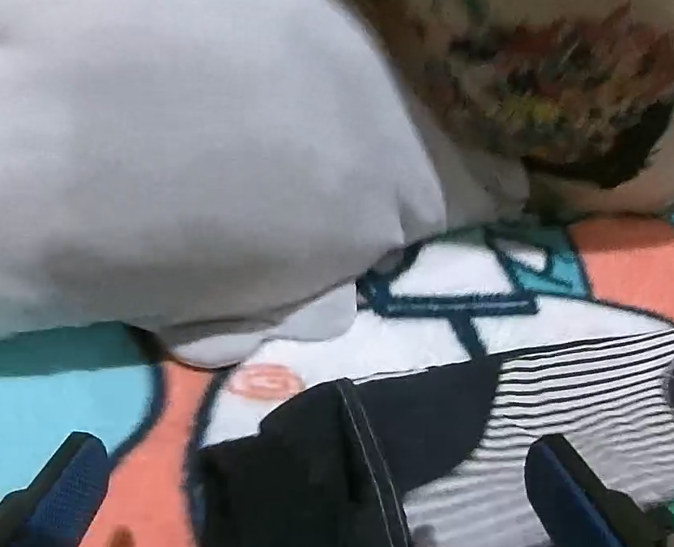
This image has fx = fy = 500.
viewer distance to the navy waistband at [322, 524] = 160 millimeters
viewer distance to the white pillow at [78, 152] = 155 millimeters
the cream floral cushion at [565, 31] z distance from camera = 195 millimeters
